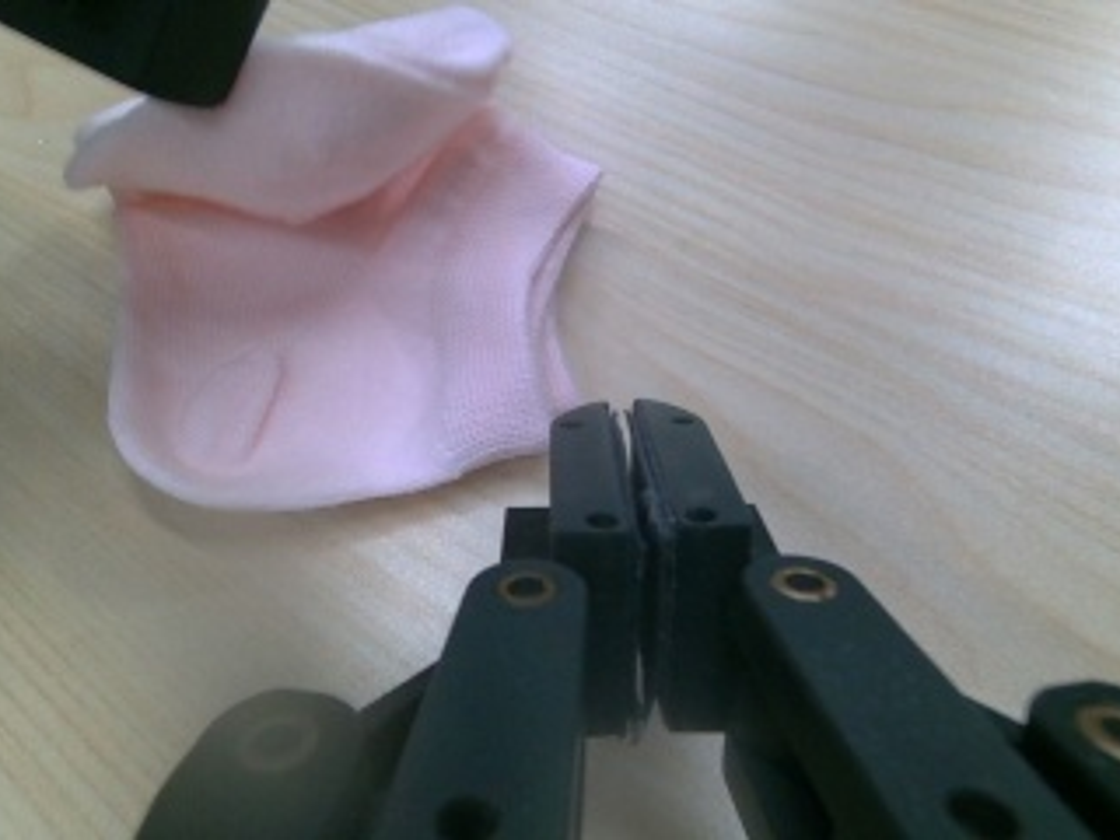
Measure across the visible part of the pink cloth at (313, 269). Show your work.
Physical size: about 9.1 cm
Endpoints: (125, 302), (580, 223)
Size in the image = sqrt((580 - 125)^2 + (302 - 223)^2) = 462 px
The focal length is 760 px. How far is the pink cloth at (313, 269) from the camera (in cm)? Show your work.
Distance = focal length * physical size / size in the image = 760 * 9.1 / 462 = 15.0 cm
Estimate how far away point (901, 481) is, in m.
0.13
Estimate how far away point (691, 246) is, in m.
0.16
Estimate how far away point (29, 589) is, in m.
0.12
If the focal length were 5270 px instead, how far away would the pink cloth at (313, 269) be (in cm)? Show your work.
Distance = focal length * physical size / size in the image = 5270 * 9.1 / 462 = 103.8 cm
